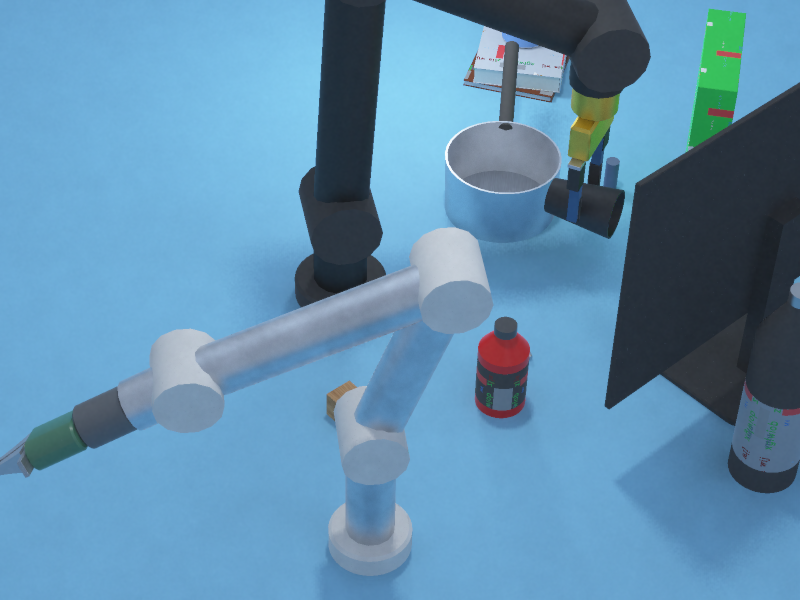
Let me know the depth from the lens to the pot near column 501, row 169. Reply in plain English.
The camera is 2.76 meters from the pot near column 501, row 169.
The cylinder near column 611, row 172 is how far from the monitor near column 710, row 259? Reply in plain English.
They're about 0.50 meters apart.
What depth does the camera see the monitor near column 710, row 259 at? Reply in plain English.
Its depth is about 2.23 meters.
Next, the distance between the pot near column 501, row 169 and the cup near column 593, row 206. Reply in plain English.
Approximately 0.29 meters.
